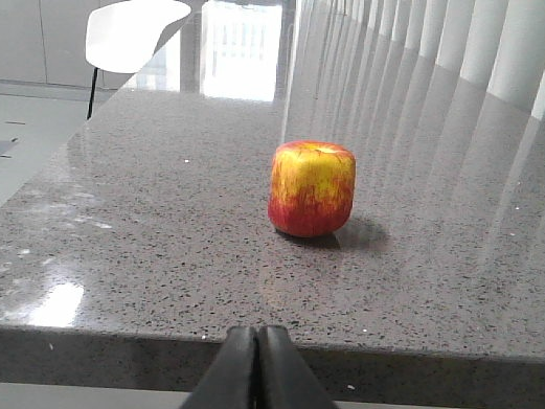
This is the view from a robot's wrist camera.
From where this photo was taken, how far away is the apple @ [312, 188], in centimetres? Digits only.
36.2
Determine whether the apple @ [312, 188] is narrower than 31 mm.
No.
